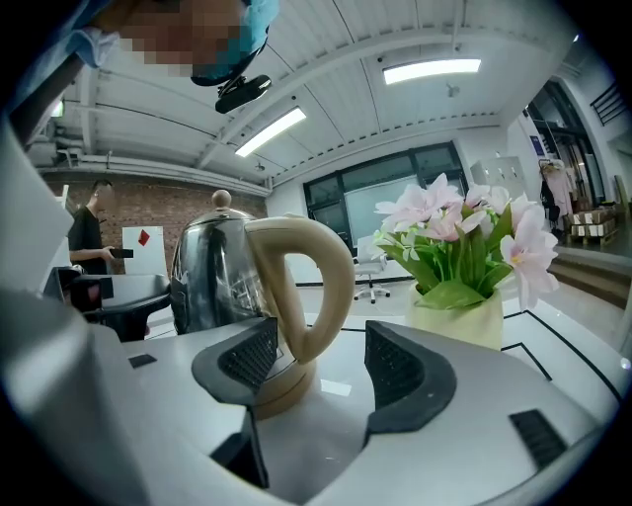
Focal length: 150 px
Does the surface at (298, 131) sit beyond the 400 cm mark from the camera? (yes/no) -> No
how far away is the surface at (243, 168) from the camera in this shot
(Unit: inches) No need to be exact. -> 114 in
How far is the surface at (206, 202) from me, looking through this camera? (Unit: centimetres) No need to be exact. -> 250 cm
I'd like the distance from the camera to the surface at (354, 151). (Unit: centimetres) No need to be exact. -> 271 cm
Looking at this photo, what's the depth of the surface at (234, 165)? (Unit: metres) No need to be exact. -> 2.70 m
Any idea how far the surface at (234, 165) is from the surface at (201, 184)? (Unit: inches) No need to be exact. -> 31 in
